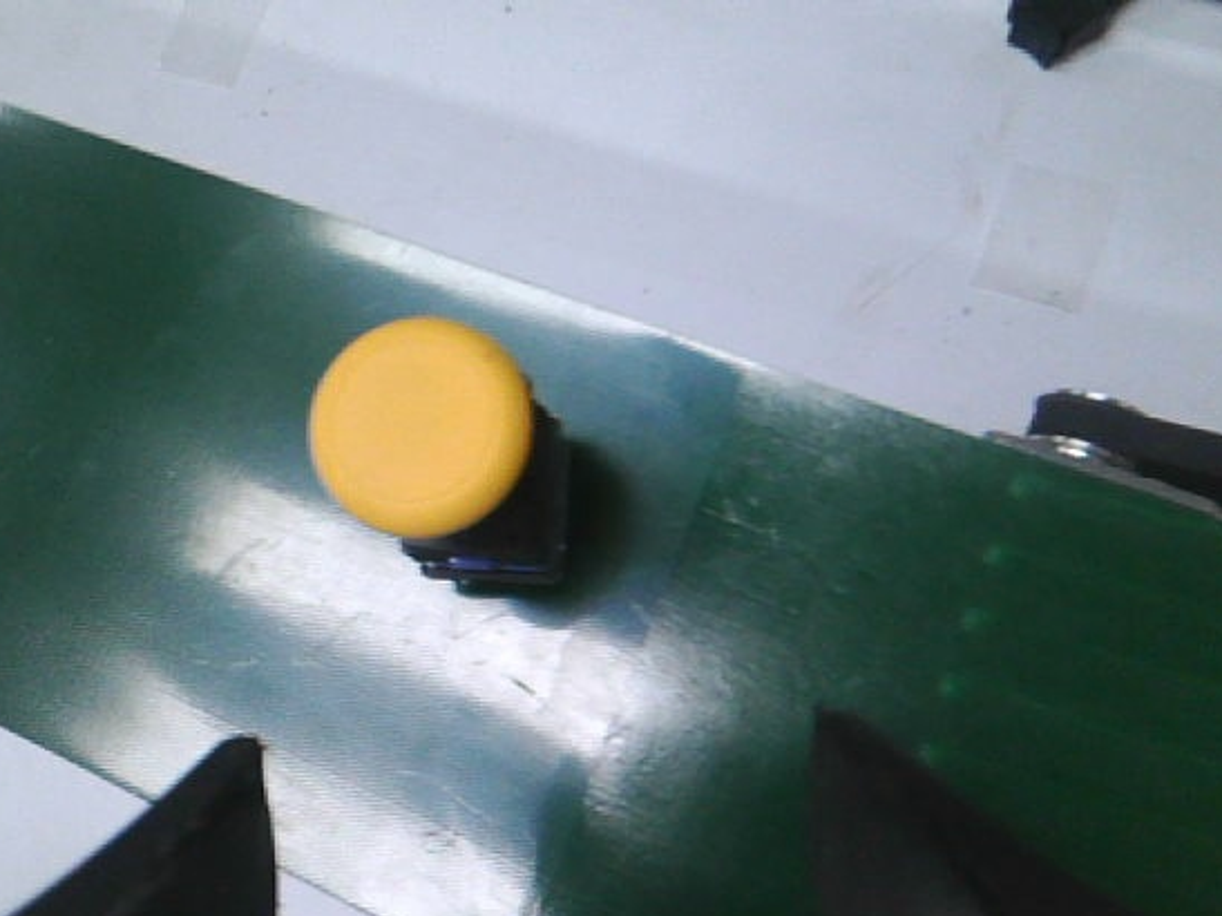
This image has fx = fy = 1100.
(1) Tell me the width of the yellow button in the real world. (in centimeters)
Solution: 3.4 cm
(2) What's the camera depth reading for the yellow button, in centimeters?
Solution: 16.6 cm
